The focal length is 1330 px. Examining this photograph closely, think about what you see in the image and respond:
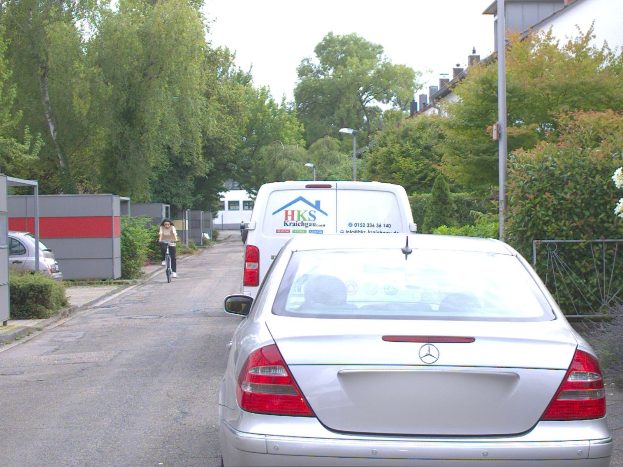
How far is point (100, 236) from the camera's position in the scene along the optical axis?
34989 mm

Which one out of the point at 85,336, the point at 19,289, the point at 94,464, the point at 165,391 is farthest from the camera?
the point at 19,289

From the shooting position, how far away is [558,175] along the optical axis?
49.7 ft

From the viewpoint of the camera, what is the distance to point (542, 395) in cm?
547

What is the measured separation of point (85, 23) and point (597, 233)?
126 ft

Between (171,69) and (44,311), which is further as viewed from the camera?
(171,69)

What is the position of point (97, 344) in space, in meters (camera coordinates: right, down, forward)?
(-2.77, 1.43, 17.24)

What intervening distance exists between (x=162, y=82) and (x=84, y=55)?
2980mm

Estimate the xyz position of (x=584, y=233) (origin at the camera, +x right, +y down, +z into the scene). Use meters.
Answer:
(3.14, 0.00, 15.37)

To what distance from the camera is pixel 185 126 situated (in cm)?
5000

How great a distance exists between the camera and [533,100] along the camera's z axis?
1951 centimetres

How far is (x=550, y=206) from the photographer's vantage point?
49.2 feet

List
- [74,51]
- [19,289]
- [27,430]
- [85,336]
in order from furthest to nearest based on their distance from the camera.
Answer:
[74,51] → [19,289] → [85,336] → [27,430]

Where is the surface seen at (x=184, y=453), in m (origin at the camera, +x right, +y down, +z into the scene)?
(-0.83, 1.43, 8.71)

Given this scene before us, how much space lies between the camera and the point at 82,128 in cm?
5059

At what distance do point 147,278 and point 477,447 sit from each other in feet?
100

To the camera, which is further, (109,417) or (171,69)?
(171,69)

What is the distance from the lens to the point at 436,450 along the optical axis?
17.6 feet

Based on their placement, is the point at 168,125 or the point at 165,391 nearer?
the point at 165,391

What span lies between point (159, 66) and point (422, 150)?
54.9 feet

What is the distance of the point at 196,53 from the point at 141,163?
482cm

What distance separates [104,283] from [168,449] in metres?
25.7

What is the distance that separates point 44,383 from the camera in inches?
511
